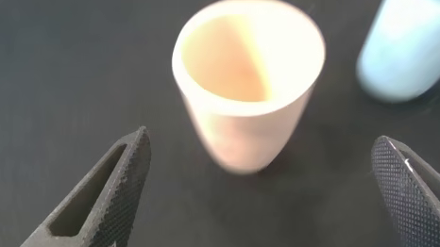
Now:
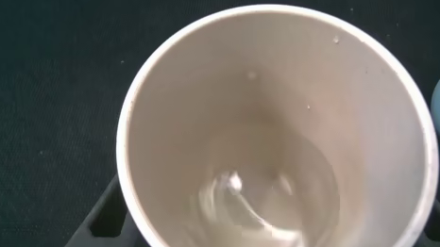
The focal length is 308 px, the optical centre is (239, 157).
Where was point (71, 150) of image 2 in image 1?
[121, 94]
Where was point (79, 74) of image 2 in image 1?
[123, 48]
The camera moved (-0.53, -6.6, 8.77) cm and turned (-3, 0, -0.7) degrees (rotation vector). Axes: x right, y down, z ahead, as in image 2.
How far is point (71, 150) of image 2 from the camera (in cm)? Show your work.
Match in image 1: (121, 94)
Lens distortion: small
With the camera's turn undone = (121, 94) rotated by (3, 0, 0.7) degrees = (120, 76)
Shift in y = 76 − 150 = -74 px
Pixels from centre = 76 − 157 = -81 px
Depth = (focal length × move down − pixels from centre × move ahead) ÷ shift = (308 × (-6.6) − (-81) × 8.77) ÷ (-74) = (-2032.8 − (-710.37)) ÷ (-74) = -1322.43 ÷ (-74) = 17.9 cm
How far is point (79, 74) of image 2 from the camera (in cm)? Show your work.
Match in image 1: (123, 48)
Lens distortion: small
With the camera's turn undone = (123, 48) rotated by (3, 0, 0.7) degrees = (122, 28)
Shift in y = 28 − 74 = -46 px
Pixels from centre = 28 − 157 = -129 px
Depth = (focal length × move down − pixels from centre × move ahead) ÷ shift = (308 × (-6.6) − (-129) × 8.77) ÷ (-46) = (-2032.8 − (-1131.33)) ÷ (-46) = -901.47 ÷ (-46) = 19.6 cm
